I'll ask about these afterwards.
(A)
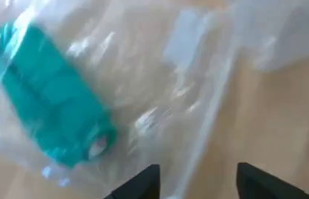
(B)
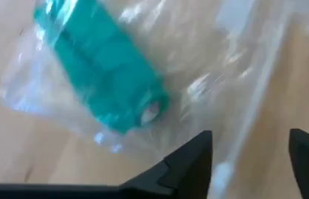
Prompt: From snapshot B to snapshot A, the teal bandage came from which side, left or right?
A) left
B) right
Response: B)

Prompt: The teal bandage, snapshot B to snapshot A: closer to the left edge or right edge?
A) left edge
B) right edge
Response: A)

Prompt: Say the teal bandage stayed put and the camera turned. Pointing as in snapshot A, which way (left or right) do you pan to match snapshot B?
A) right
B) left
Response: B)

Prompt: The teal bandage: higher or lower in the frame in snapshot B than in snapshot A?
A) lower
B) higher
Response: B)

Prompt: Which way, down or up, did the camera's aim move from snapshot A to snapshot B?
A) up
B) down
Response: B)

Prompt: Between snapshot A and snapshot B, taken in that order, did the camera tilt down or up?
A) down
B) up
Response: A)

